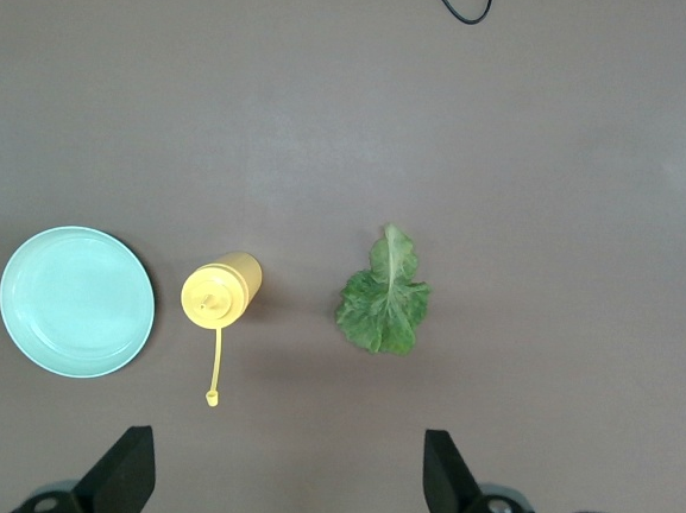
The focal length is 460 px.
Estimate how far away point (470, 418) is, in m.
0.63
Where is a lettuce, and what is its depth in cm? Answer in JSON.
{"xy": [383, 301], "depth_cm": 59.2}
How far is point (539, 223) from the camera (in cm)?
59.8
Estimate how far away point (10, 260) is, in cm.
57.8
